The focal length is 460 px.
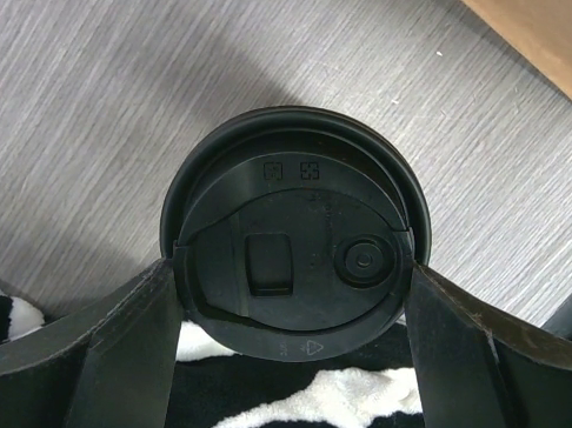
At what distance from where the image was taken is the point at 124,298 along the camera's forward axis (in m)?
0.108

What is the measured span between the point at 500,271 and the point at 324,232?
0.650 ft

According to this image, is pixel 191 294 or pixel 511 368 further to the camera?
pixel 191 294

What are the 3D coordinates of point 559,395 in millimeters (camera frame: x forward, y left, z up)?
(59, -36, -24)

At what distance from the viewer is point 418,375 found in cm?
12.9

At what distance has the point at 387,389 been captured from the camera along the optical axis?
281 millimetres

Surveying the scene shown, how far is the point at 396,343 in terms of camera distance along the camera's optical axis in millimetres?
289

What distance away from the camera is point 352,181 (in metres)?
0.130

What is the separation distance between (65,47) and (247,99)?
0.319 feet

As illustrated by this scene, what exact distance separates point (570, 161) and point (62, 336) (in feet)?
0.932

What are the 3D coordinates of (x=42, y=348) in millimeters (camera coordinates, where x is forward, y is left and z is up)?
(79, 41, -23)

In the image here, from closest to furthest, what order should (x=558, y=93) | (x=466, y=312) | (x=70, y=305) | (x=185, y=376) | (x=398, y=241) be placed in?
(x=466, y=312) → (x=398, y=241) → (x=185, y=376) → (x=558, y=93) → (x=70, y=305)

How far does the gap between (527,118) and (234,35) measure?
17.2cm

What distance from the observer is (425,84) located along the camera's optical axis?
25.3cm

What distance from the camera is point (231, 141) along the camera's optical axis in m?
0.139

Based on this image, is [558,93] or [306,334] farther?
[558,93]

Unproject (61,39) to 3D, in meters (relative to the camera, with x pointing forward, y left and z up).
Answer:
(0.242, 0.116, 0.090)

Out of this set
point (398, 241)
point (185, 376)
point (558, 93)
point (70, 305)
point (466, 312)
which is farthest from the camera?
point (70, 305)

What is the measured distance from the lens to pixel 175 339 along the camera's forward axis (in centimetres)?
13.6

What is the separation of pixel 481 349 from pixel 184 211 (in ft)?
0.315

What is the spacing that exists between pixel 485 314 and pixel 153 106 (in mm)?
209

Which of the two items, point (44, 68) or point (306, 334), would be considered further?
point (44, 68)

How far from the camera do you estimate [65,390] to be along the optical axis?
0.239ft
